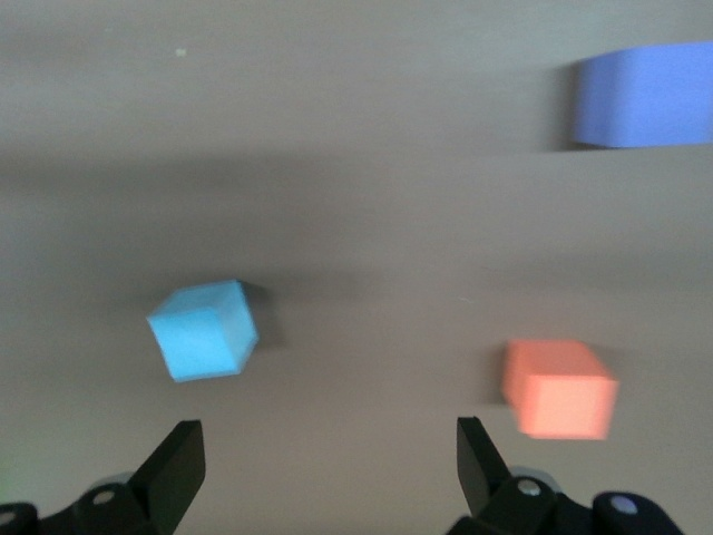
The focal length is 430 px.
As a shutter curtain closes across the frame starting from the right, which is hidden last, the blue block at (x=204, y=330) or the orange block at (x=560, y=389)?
the blue block
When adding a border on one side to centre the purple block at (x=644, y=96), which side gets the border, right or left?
right
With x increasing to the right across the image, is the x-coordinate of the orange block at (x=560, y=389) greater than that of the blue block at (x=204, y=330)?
yes
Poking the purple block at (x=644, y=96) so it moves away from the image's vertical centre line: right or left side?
left
